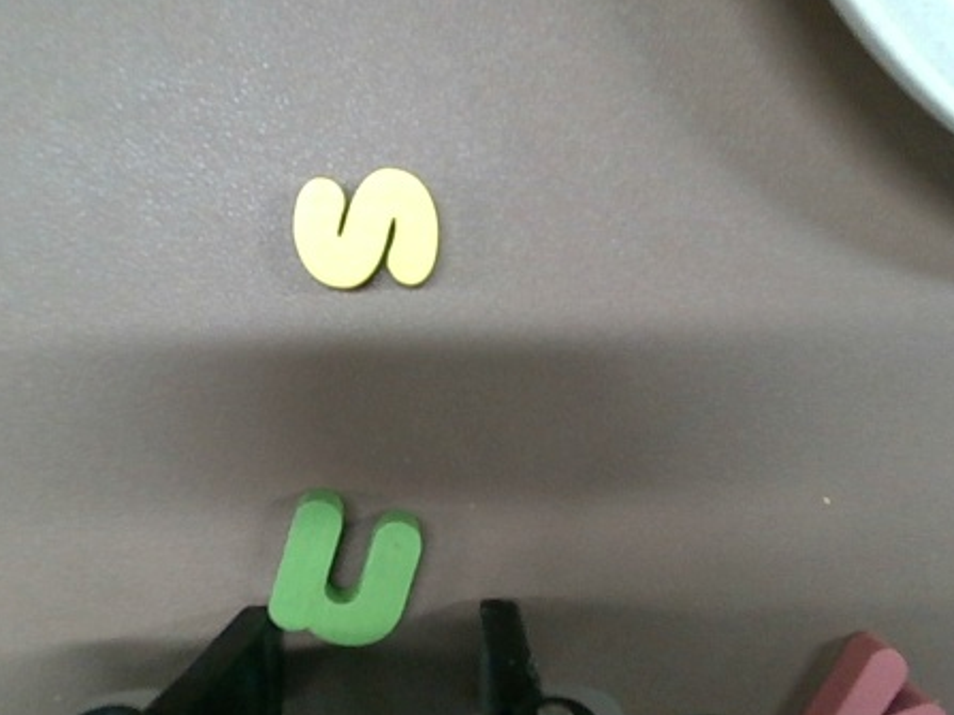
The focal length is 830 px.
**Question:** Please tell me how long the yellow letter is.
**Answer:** roughly 24 mm

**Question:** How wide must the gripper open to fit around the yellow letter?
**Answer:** roughly 17 mm

